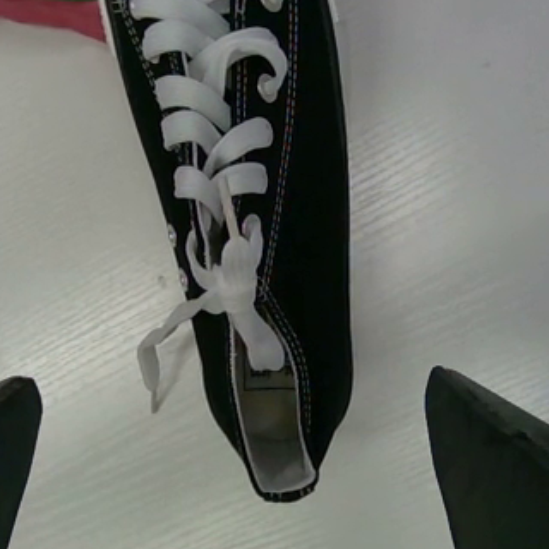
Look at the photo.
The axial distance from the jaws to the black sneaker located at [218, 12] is 14 cm.
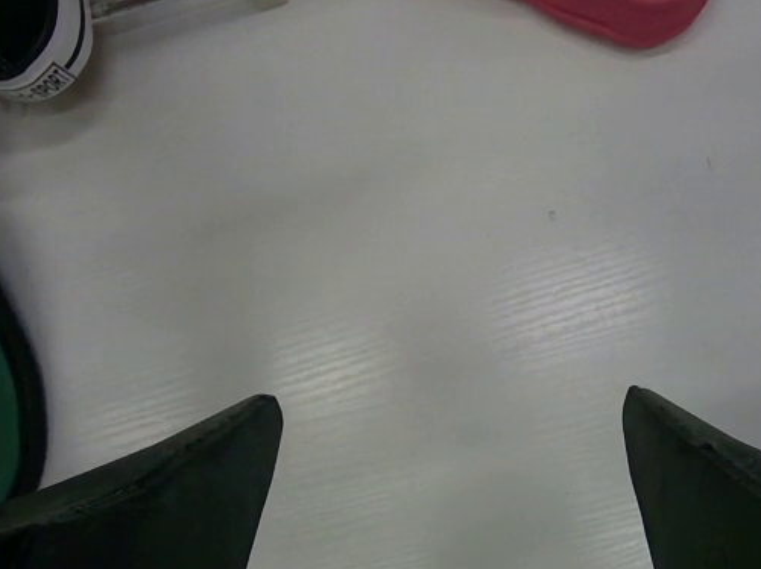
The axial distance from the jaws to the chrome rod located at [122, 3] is 29 cm.
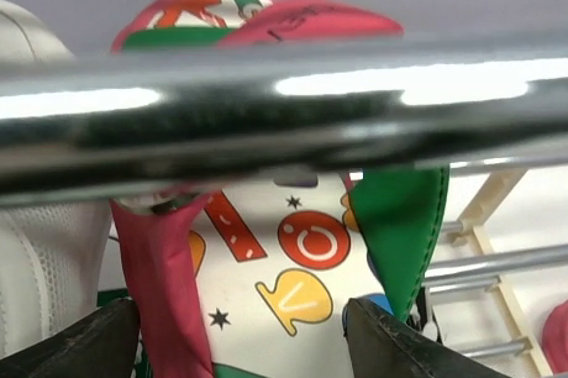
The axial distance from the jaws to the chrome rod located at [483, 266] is 5 cm.
